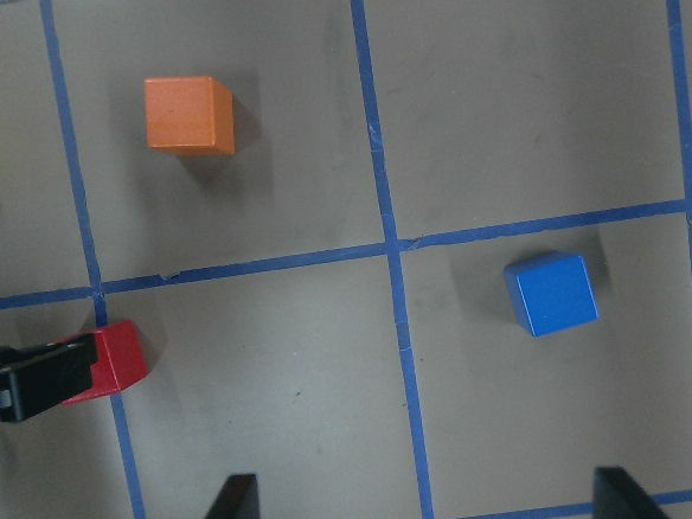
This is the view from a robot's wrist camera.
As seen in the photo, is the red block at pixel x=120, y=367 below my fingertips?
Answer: no
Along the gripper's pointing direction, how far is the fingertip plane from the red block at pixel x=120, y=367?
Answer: roughly 25.6 cm
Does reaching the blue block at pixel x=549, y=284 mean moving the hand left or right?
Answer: right
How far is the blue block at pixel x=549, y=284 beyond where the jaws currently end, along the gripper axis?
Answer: roughly 23.6 cm
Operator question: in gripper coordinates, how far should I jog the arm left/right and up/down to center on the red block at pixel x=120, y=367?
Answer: left: 21.2 cm, down: 2.9 cm
